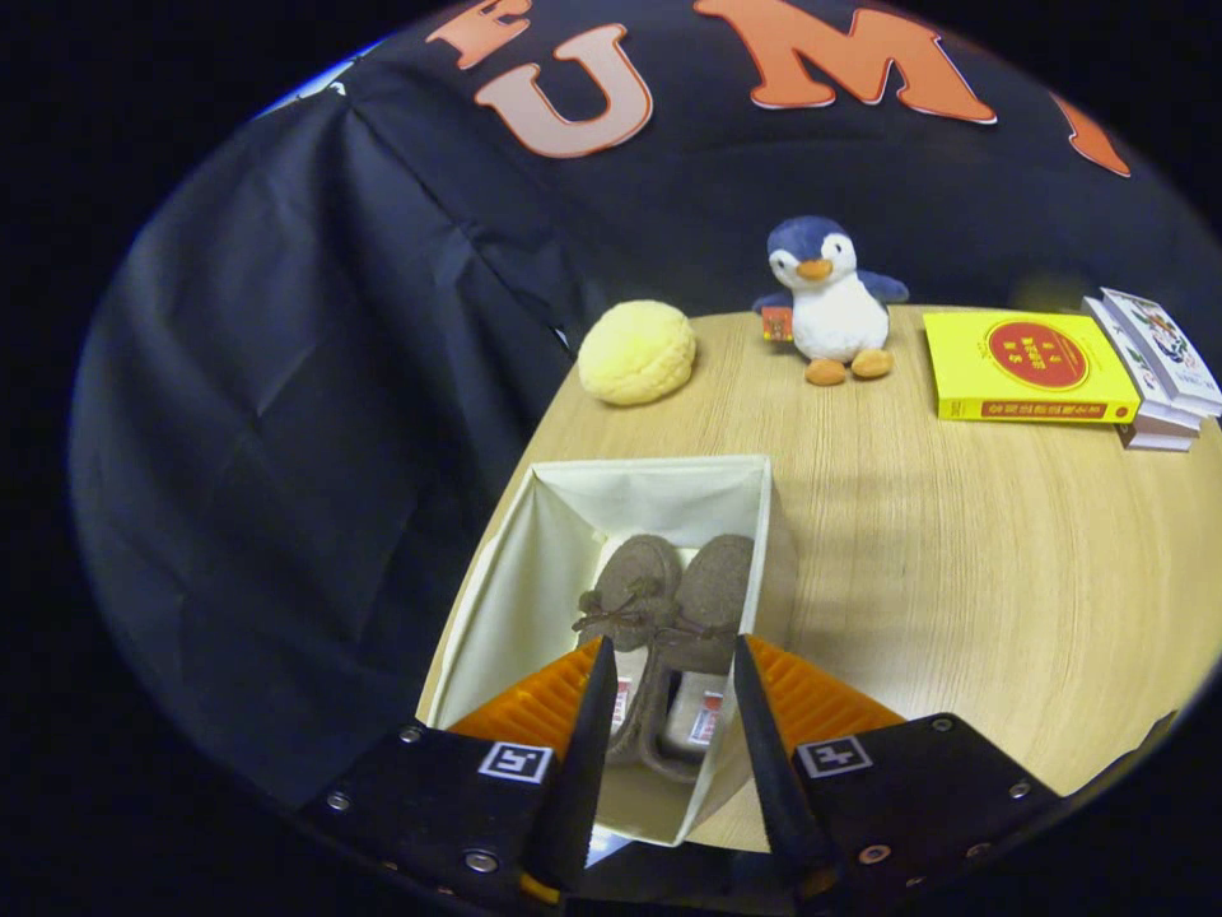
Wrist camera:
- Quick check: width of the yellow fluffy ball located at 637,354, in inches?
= 6
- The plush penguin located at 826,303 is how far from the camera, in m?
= 0.43
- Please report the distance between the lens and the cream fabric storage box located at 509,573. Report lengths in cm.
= 31
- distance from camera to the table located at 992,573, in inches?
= 12
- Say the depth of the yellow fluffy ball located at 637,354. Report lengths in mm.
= 528
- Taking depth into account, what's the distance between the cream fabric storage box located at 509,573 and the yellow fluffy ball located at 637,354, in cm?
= 36
